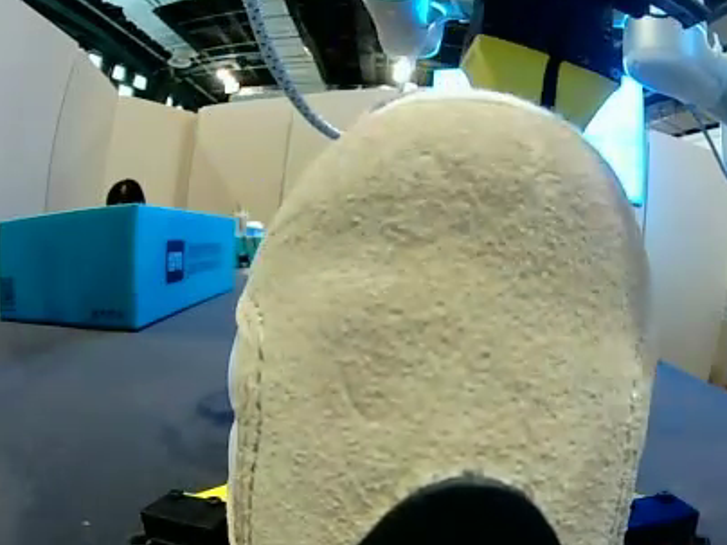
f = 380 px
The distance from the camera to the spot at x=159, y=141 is 2.32 m.
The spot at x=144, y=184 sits 2.24 m from the camera.
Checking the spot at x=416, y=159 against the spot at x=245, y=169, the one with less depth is the spot at x=416, y=159.
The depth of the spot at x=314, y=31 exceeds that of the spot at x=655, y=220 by 2.37 m.
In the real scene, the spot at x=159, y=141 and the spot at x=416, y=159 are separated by 2.86 m, point to point.
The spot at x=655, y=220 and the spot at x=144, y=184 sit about 3.34 m from each other.
